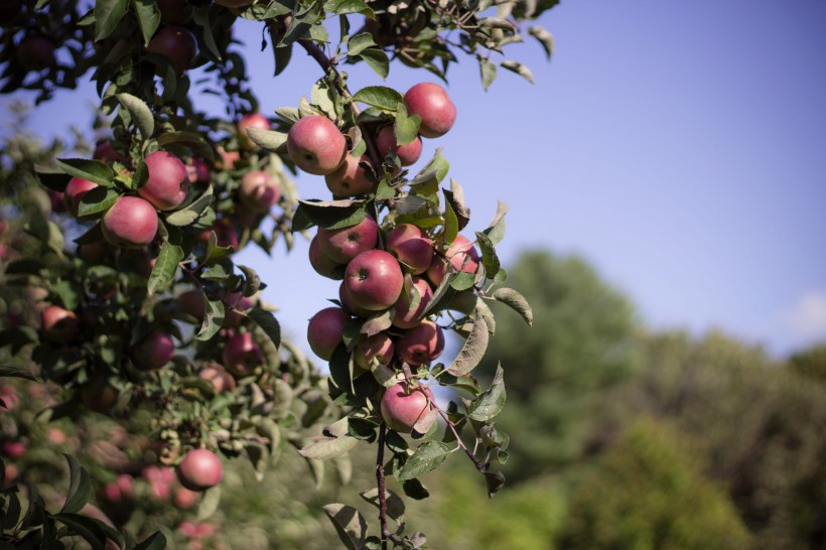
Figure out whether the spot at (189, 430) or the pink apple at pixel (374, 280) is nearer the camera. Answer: Closer: the pink apple at pixel (374, 280)
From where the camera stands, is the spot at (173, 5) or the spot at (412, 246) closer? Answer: Should be the spot at (412, 246).
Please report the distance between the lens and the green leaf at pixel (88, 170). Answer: It's roughly 46.9 inches from the lens.
